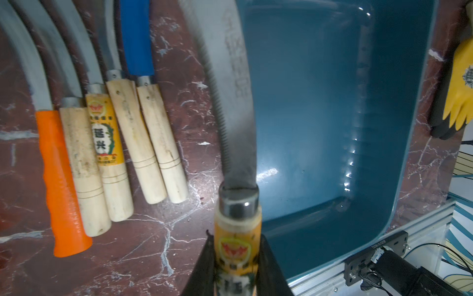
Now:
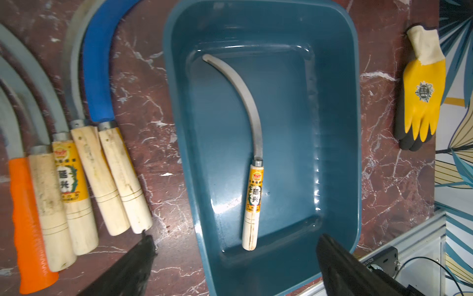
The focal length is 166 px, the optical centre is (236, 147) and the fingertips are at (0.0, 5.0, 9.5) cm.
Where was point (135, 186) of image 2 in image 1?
[175, 153]
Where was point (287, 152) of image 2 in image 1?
[323, 130]
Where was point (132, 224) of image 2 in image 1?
[170, 193]
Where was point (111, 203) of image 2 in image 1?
[149, 170]
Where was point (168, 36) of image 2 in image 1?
out of view
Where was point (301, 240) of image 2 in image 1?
[329, 219]
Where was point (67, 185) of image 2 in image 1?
[104, 146]
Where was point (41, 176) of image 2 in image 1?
[76, 133]
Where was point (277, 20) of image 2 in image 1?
out of view
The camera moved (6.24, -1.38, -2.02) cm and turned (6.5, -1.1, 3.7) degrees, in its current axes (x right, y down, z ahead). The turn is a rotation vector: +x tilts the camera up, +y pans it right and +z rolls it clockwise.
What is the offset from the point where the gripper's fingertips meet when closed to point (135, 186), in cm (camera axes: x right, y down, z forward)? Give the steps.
In image 1: (175, 153)
Lens distortion: small
Without the rotation = (175, 153) rotated by (-6.5, 1.1, -3.7) degrees = (179, 176)
Shift in x = 179 - 135 = 44 px
Pixels from centre = 179 - 236 = -57 px
Depth = (focal length × move right - pixels from centre × move ahead) / shift = (166 × 6.24 - (-57) × (-2.02)) / 44 = (1035.84 - 115.14) / 44 = 920.7 / 44 = 20.9 cm
Right of the camera ≈ -12.7 cm
Down from the camera ≈ 4.6 cm
From the fingertips = (right, down, depth) - fingertips = (-12.7, 4.6, 20.9) - (0.0, 5.0, 9.5) = (-12.7, -0.4, 11.4) cm
Between the fingers? no
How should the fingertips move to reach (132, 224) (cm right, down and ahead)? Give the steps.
In image 1: (170, 193)
Lens distortion: small
Without the rotation = (170, 193) rotated by (-6.5, 1.1, -3.7) degrees = (175, 218)
Shift in x = 175 - 132 = 43 px
Pixels from centre = 175 - 236 = -61 px
Depth = (focal length × move right - pixels from centre × move ahead) / shift = (166 × 6.24 - (-61) × (-2.02)) / 43 = (1035.84 - 123.22) / 43 = 912.62 / 43 = 21.2 cm
Right of the camera ≈ -13.2 cm
Down from the camera ≈ 9.2 cm
From the fingertips = (right, down, depth) - fingertips = (-13.2, 9.2, 21.2) - (0.0, 5.0, 9.5) = (-13.2, 4.2, 11.7) cm
Between the fingers? no
